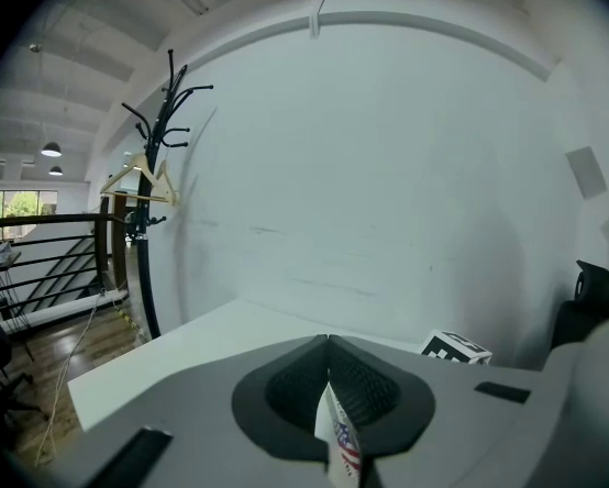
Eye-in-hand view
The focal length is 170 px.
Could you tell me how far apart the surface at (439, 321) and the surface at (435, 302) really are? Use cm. Roughly 7.0 cm.
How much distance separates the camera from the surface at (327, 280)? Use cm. Estimated at 52.0 cm.
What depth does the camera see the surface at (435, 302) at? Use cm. Roughly 40.3 cm.
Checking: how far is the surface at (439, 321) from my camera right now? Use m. Its depth is about 0.397 m.
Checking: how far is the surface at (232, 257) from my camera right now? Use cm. 65.3 cm from the camera.
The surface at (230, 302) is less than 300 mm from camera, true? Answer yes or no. No
